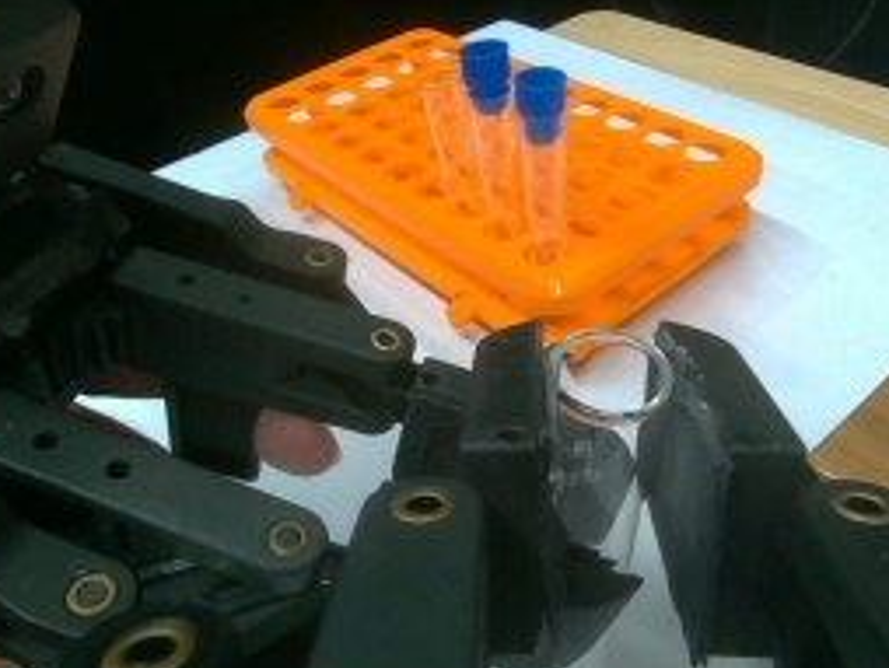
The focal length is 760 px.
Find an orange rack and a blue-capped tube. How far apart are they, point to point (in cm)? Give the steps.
Orange rack: at (663, 183), depth ≈ 31.1 cm
Blue-capped tube: at (544, 78), depth ≈ 23.1 cm
Offset across the image ≈ 5.3 cm
Depth offset = 31.1 - 23.1 = 8.0 cm
Total distance = √(offset across the image² + depth offset²) = √(5.3² + 8.0²) = 9.6 cm
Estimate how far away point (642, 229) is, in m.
0.279
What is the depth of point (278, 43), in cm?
113.5
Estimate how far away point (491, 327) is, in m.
0.299
